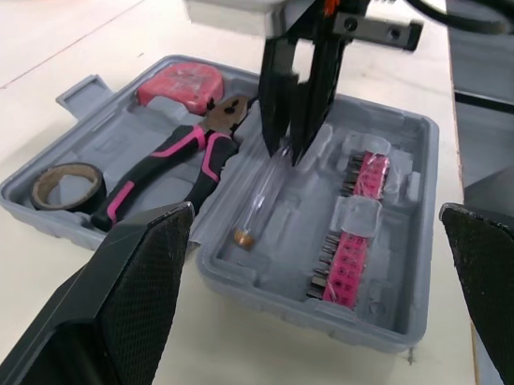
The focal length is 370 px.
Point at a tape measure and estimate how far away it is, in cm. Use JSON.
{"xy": [180, 85], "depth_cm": 30.0}
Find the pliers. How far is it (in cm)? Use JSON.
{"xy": [174, 163], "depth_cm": 24.8}
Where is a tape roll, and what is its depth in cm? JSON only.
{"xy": [67, 186], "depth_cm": 22.6}
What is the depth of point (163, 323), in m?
0.078
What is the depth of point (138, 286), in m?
0.067
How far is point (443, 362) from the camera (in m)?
0.179
